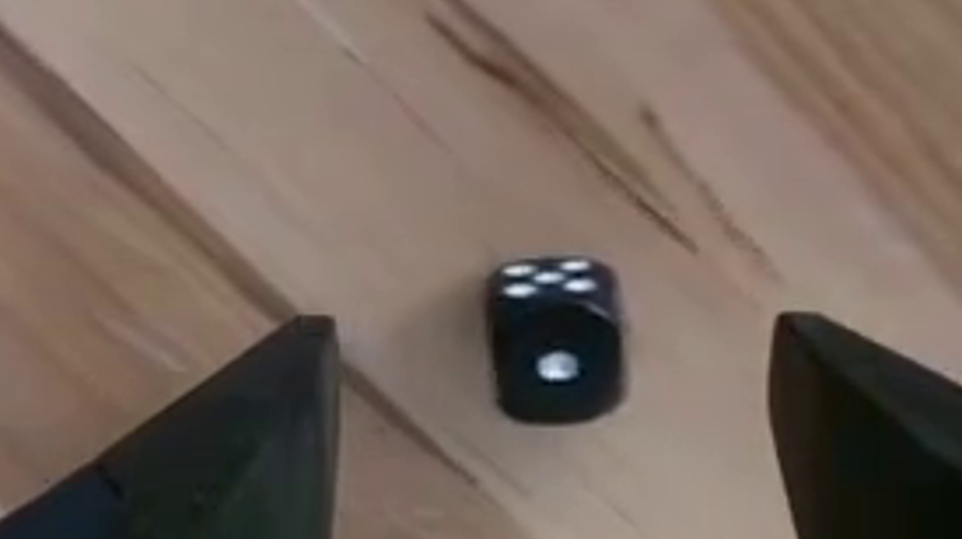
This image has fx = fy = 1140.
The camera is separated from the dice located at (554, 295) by 12 centimetres.
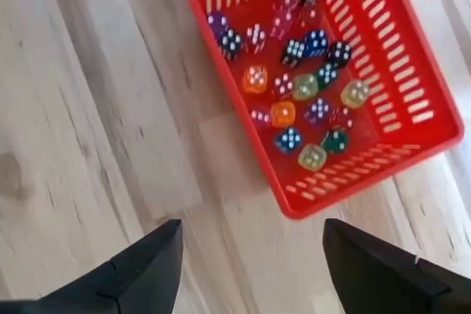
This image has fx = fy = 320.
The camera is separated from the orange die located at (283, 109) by 21 centimetres.
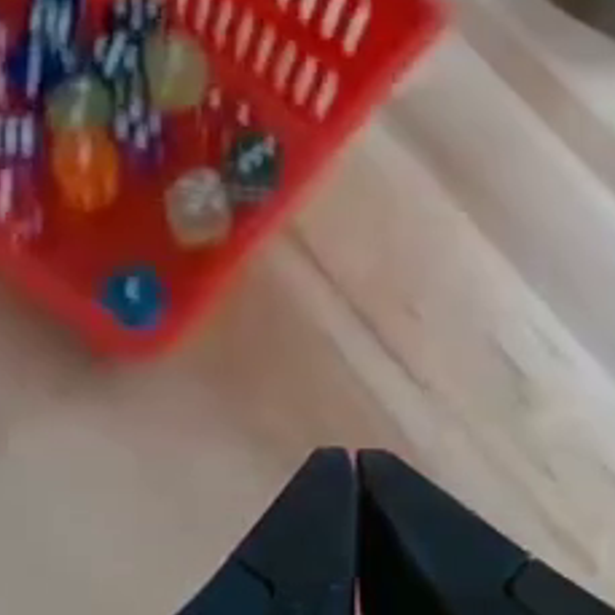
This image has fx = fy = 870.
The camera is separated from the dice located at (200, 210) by 22 centimetres.
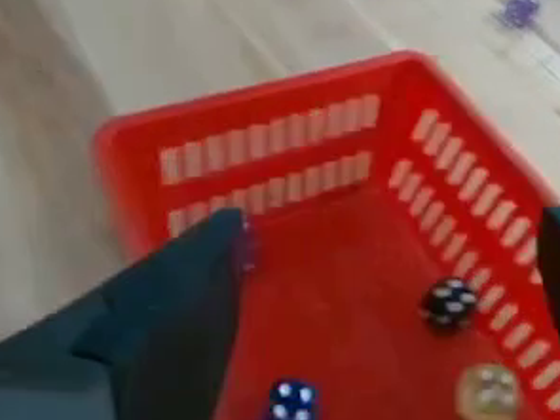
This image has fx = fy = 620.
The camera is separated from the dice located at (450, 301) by 20 centimetres.
